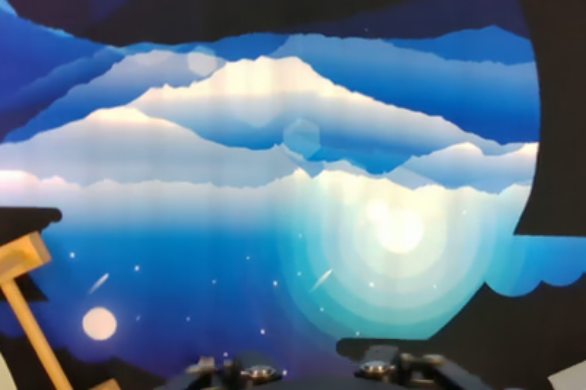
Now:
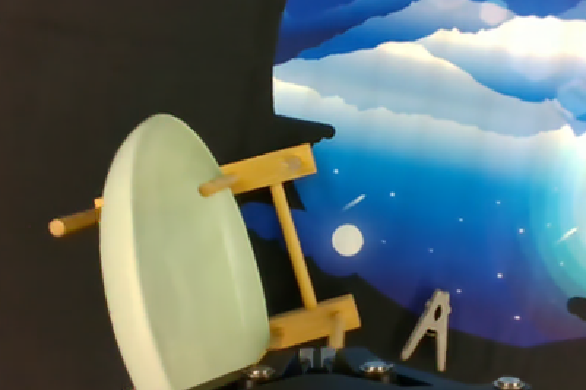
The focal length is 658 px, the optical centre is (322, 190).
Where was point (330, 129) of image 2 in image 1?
[56, 212]
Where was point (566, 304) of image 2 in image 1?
[335, 348]
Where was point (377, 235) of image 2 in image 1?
[130, 314]
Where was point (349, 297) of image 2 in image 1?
[112, 382]
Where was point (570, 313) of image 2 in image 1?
[340, 356]
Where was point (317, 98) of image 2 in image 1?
[35, 182]
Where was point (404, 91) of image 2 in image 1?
[125, 159]
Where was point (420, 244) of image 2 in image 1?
[175, 314]
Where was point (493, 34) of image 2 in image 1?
[206, 84]
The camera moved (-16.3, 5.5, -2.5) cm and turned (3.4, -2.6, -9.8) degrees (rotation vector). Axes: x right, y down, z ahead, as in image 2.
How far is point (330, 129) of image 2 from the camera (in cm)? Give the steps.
Match in image 1: (56, 212)
Lens distortion: small
Without the rotation = (56, 212) rotated by (-3.4, 2.6, 9.8) degrees = (86, 208)
Parallax in x = 86 - 330 = -244 px
Pixels from centre = 86 - 322 = -236 px
Depth = (focal length * move right - pixels from centre * move ahead) / parallax = (658 * (-16.3) - (-236) * (-2.5)) / (-244) = (-10725.4 - 590) / (-244) = -11315.4 / (-244) = 46.4 cm
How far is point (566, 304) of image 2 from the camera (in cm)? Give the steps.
Match in image 1: (335, 348)
Lens distortion: small
Without the rotation = (335, 348) rotated by (-3.4, 2.6, 9.8) degrees = (334, 392)
Parallax in x = 334 - 566 = -232 px
Pixels from centre = 334 - 322 = 12 px
Depth = (focal length * move right - pixels from centre * move ahead) / parallax = (658 * (-16.3) - 12 * (-2.5)) / (-232) = (-10725.4 - (-30)) / (-232) = -10695.4 / (-232) = 46.1 cm
